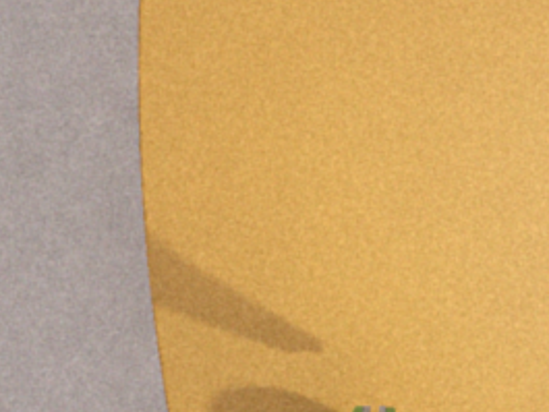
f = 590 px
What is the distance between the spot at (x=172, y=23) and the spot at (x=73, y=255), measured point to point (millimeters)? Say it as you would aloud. one thousand ninety-one millimetres
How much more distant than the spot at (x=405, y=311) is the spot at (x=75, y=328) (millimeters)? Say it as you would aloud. one thousand forty-one millimetres
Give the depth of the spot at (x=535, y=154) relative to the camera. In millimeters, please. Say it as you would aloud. one hundred sixty-nine millimetres
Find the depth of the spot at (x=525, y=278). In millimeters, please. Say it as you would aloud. one hundred seventy-seven millimetres
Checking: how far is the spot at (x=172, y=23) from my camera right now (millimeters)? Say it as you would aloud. one hundred eighty-two millimetres
